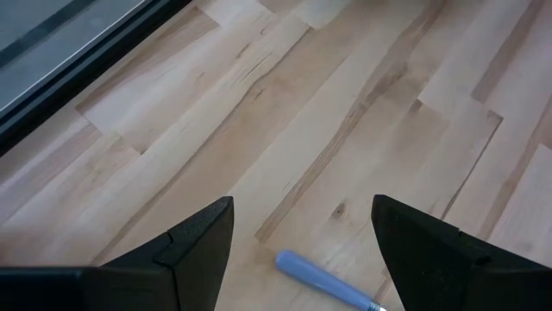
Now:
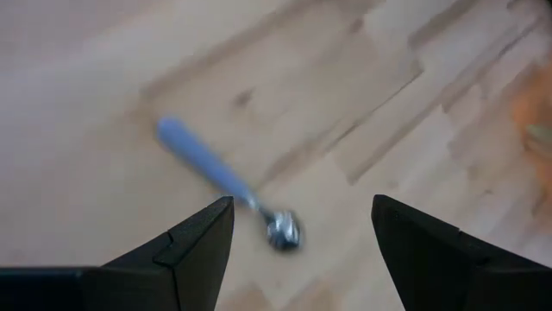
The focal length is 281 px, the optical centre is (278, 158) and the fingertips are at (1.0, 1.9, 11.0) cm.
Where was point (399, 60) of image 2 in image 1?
[472, 118]
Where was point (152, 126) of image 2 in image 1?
[271, 262]
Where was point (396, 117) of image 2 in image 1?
[493, 173]
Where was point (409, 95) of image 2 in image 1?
[497, 147]
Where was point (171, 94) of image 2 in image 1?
[279, 229]
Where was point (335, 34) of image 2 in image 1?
[400, 121]
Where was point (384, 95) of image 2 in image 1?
[470, 157]
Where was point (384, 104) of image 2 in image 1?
[474, 165]
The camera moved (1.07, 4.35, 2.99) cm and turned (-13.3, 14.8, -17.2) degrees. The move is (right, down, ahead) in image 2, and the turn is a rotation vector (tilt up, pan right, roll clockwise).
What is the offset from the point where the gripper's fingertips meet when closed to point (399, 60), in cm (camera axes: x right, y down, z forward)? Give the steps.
Same point in image 1: (472, 118)
Lens distortion: small
Corrected for the turn = (472, 118) rotated by (13.3, -14.8, 17.2) degrees = (396, 104)
Disparity in y = 104 - 60 = 44 px
Pixels from centre = 104 - 158 = -54 px
Depth = (focal length * move down - pixels from centre * move ahead) / disparity = (281 * 4.35 - (-54) * 2.99) / 44 = (1222.35 - (-161.46)) / 44 = 1383.81 / 44 = 31.5 cm
Right of the camera: about 13.7 cm
Down from the camera: about -11.0 cm
From the fingertips = (right, down, depth) - fingertips = (13.7, -11.0, 31.5) - (1.0, 1.9, 11.0) = (12.7, -12.9, 20.5) cm
If I closed now, would that point be between the fingertips? no
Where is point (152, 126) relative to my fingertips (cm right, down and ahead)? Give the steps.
Same point in image 1: (271, 262)
Lens distortion: small
Corrected for the turn = (271, 262) rotated by (13.3, -14.8, 17.2) degrees = (178, 179)
Disparity in y = 179 - 126 = 53 px
Pixels from centre = 179 - 158 = 21 px
Depth = (focal length * move down - pixels from centre * move ahead) / disparity = (281 * 4.35 - 21 * 2.99) / 53 = (1222.35 - 62.79) / 53 = 1159.56 / 53 = 21.9 cm
Right of the camera = (x - centre x) * depth / focal length = (152 - 278) * 21.9 / 281 = -9.8 cm
Down from the camera = (y - centre y) * depth / focal length = (126 - 158) * 21.9 / 281 = -2.5 cm
From the fingertips = (right, down, depth) - fingertips = (-9.8, -2.5, 21.9) - (1.0, 1.9, 11.0) = (-10.8, -4.4, 10.9) cm
If I closed now, would that point be between the fingertips? no
